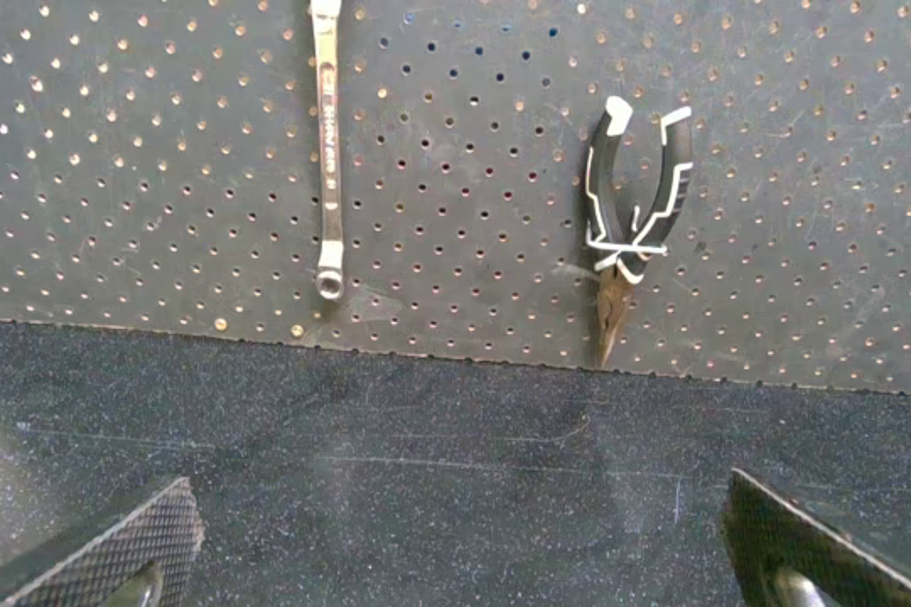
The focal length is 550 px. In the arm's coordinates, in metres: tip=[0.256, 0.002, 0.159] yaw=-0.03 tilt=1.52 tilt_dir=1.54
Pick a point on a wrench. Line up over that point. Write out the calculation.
Wrench: at (324, 152)
Spot straight below the gripper: below the image
Offset right in the image ≈ -0.086 m
Offset up in the image ≈ 0.243 m
Image right, in the arm's axes = (cos(yaw), sin(yaw)) = (cos(-0.03), sin(-0.03)) = (1.000, -0.030)
Image up, in the arm's axes = (-sin(yaw), cos(yaw)) = (0.030, 1.000)
Move = offset right · image right + offset up · image up = -0.086 · (1.000, -0.030) + 0.243 · (0.030, 1.000) = (-0.079, 0.246) m
New position = tip + move = (0.256, 0.002) + (-0.079, 0.246) = (0.177, 0.248) m
Length of the move = √((-0.079)² + 0.246²) = 0.258 m
Already lined up (within 0.02 m)? 0.258 ≥ 0.02, so no
